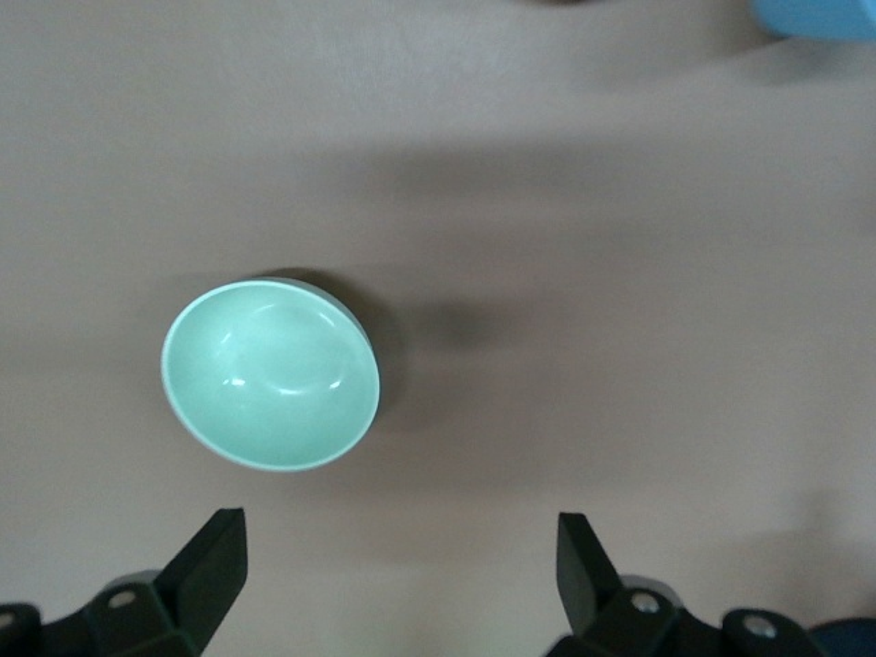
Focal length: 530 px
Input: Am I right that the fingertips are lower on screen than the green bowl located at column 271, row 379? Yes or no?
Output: Yes
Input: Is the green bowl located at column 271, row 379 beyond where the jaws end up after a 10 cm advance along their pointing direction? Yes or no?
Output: Yes
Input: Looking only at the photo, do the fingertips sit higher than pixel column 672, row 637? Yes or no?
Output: Yes
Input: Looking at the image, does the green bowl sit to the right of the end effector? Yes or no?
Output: No
